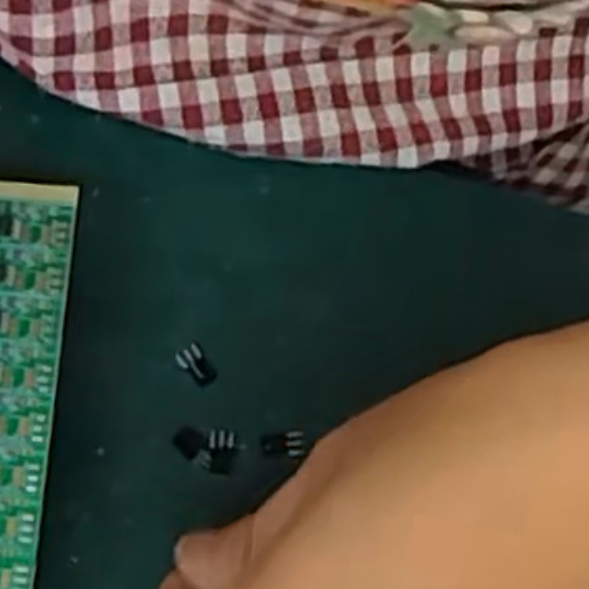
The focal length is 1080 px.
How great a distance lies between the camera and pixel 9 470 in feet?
0.836

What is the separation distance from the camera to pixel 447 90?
11.97 inches

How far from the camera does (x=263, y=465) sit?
28.7 centimetres

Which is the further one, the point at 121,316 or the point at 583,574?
the point at 121,316

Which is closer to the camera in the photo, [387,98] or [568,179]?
[387,98]

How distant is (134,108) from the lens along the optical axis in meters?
0.280

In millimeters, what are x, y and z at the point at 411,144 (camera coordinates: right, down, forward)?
(32, -41, 297)

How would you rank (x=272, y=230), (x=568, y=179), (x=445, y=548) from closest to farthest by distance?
(x=445, y=548)
(x=272, y=230)
(x=568, y=179)

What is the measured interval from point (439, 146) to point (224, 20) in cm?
6.7

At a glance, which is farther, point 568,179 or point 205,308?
point 568,179

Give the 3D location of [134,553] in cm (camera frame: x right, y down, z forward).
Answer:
(-4.2, 6.9, 28.1)

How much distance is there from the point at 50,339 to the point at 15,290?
15mm

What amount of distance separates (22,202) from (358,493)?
0.399 feet

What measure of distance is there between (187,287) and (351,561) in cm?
12.0

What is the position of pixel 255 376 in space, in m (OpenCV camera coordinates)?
(-0.011, 0.022, 0.293)

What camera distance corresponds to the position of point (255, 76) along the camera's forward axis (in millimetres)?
287

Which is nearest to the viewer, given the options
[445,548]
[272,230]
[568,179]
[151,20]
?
[445,548]

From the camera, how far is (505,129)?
0.310 meters

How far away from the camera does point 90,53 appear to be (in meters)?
0.270

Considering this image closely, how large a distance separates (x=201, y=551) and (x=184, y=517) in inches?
1.42

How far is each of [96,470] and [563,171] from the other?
0.178m

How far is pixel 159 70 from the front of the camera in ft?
0.929

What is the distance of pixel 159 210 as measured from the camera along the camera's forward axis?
0.306m
